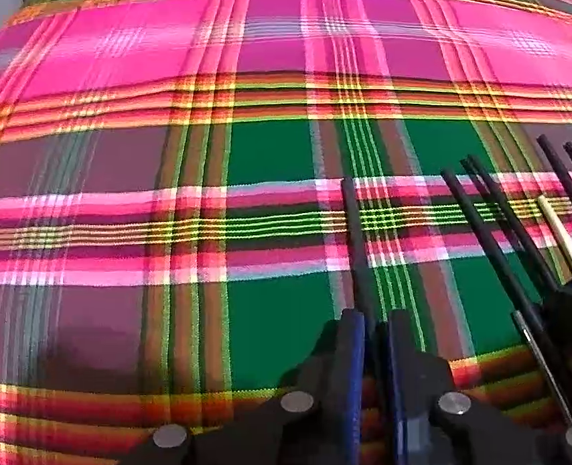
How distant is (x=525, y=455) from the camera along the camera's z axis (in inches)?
2.30

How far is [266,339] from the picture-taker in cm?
12.6

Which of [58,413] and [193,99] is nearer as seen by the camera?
[58,413]

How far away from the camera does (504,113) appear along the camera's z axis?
0.18 metres

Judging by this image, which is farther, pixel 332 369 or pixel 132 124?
pixel 132 124

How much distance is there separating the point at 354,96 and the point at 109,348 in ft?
0.49

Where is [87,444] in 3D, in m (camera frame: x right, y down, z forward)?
(-0.066, 0.065, 0.106)

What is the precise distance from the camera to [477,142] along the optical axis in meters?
0.17

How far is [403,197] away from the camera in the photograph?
154mm

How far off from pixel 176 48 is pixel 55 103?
0.241 ft

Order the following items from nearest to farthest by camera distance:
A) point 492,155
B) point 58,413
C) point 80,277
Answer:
point 58,413 < point 80,277 < point 492,155

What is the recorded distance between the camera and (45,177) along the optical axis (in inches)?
6.24

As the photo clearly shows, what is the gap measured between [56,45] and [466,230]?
0.26 metres

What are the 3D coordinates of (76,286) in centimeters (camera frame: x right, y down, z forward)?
(-7.6, 1.9, 13.3)

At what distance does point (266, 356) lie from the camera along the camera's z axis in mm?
122

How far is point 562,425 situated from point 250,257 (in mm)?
122

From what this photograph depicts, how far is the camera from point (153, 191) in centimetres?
15.5

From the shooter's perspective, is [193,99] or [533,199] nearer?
[533,199]

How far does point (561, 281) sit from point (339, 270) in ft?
0.29

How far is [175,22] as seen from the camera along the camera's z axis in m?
0.23

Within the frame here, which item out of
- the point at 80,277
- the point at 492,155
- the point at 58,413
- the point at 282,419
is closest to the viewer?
the point at 282,419

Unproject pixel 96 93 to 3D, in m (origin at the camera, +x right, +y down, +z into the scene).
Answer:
(-0.100, -0.068, 0.187)

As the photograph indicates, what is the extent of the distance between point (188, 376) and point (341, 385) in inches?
2.14
